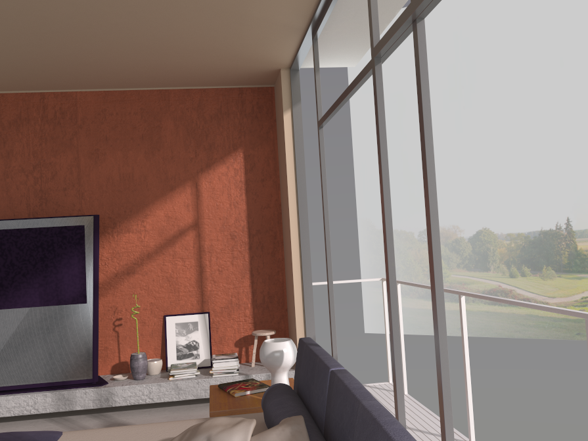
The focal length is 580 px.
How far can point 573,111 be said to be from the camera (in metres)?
19.6

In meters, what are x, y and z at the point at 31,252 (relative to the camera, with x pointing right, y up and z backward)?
(-2.43, -0.30, -5.37)

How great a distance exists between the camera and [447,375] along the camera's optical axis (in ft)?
7.80

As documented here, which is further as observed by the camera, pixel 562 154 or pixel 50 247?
pixel 562 154

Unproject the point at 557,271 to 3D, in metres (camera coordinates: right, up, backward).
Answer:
(8.95, -1.72, -19.91)

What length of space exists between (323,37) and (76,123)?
2.72 meters

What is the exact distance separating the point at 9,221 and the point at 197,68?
88.8 inches

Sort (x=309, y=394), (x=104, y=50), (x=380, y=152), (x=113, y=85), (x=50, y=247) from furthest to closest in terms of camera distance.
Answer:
(x=113, y=85)
(x=50, y=247)
(x=104, y=50)
(x=380, y=152)
(x=309, y=394)

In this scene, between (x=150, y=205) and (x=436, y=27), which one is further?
(x=436, y=27)

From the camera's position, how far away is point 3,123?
5777 millimetres

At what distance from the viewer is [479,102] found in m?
21.2

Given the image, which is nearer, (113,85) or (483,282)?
(113,85)

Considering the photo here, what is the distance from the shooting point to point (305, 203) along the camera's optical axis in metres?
5.56

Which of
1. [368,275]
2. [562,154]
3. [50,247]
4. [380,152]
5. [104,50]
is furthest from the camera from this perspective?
[368,275]

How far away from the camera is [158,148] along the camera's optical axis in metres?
5.98

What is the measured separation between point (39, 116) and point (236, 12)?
2.74 metres

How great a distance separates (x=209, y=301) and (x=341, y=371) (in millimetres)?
3843

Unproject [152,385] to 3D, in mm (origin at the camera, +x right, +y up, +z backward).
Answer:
(-1295, -1504, -5305)

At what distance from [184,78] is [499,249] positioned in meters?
17.5

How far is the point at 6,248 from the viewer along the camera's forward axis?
5341mm

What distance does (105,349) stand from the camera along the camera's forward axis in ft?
19.1

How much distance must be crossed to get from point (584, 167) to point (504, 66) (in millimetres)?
4511

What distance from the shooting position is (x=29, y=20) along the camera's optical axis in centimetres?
410
